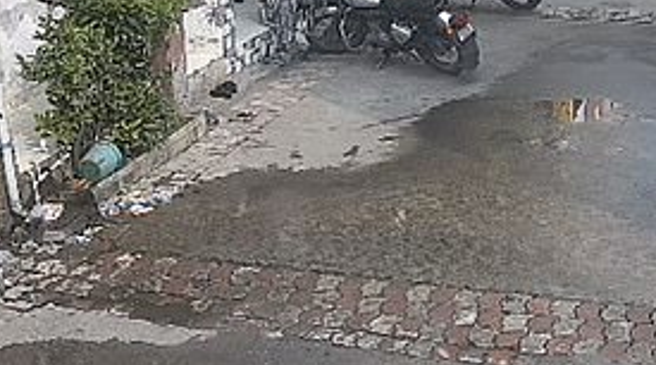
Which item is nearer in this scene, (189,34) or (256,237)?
(256,237)

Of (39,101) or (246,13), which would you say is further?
(246,13)

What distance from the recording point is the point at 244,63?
14.3 meters

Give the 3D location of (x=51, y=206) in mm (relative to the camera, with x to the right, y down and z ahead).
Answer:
(-1770, 152, 10076)

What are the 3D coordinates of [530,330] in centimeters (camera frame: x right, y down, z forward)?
(109, 80, 821)

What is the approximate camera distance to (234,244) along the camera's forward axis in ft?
31.9

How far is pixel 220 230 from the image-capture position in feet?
32.9

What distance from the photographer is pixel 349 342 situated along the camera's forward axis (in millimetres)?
8146

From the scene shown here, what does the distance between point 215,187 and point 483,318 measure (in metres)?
3.13

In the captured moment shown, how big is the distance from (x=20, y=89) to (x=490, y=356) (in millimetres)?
5894

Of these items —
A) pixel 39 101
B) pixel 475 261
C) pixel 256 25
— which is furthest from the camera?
pixel 256 25

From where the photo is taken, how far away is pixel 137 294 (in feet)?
29.3

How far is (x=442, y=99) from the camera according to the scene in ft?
44.2

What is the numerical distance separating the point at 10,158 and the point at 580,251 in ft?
11.8

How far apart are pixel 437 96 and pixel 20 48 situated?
3566 mm

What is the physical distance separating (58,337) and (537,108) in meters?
5.84

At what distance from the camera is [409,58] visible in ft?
48.5

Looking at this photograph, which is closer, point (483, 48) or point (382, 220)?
point (382, 220)

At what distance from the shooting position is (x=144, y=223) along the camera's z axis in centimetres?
1019

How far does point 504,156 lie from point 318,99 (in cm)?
249

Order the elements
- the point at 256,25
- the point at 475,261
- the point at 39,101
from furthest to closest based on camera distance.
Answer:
the point at 256,25
the point at 39,101
the point at 475,261

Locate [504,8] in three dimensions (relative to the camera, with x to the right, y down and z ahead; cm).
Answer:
(206, -204, 1778)

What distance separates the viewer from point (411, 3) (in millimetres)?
14333
